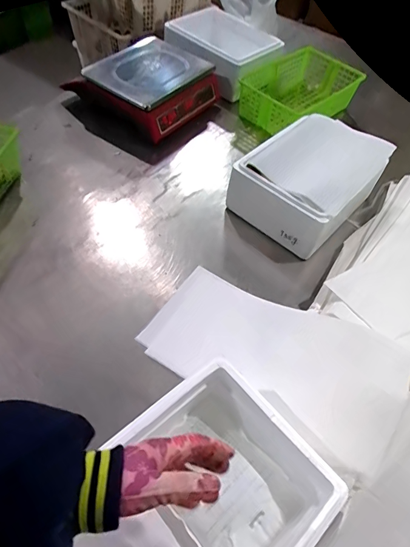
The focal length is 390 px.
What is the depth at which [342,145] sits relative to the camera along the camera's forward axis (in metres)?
0.843

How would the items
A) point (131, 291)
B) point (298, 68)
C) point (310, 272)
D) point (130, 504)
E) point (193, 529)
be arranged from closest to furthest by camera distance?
point (130, 504) → point (193, 529) → point (131, 291) → point (310, 272) → point (298, 68)

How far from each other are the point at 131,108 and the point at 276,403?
2.646 feet

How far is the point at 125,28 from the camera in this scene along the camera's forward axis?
150.2 centimetres

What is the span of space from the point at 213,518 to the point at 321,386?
26.7 cm

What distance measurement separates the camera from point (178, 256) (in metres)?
0.802

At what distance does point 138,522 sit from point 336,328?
403 millimetres

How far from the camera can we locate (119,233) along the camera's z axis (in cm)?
82.4

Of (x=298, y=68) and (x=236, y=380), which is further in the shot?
(x=298, y=68)

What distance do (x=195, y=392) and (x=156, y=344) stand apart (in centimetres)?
16.9

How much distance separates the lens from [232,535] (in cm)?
47.1

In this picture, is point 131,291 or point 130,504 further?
point 131,291

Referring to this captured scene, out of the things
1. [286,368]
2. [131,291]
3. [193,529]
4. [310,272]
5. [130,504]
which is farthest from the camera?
[310,272]

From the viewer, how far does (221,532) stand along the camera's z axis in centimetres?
47.2

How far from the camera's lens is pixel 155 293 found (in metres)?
0.745

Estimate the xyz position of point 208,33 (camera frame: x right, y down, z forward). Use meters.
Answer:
(0.013, -0.809, 1.298)

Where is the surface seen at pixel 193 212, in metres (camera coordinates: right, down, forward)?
(-0.027, -0.139, 0.882)

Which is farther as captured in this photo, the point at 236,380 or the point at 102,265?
the point at 102,265

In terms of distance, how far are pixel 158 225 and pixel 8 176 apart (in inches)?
13.81

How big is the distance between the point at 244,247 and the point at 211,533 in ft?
1.711

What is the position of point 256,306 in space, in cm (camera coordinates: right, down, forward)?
(9.3, 5.9, 69.0)

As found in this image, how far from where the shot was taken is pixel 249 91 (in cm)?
107.3

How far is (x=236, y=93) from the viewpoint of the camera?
3.751 ft
